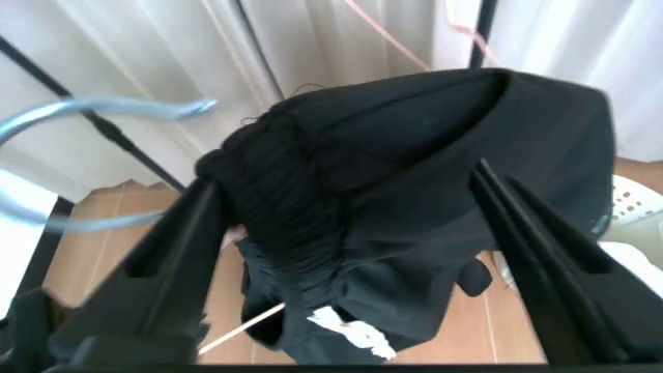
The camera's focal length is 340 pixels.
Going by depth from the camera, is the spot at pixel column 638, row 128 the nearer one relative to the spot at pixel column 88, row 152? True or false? True.
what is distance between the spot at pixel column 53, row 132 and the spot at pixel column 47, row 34 58.6cm.
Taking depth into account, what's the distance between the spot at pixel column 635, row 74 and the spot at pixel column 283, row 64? 88.7cm.
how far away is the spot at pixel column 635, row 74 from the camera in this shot 84.7cm.
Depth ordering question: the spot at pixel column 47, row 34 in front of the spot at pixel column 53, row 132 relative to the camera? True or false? True.
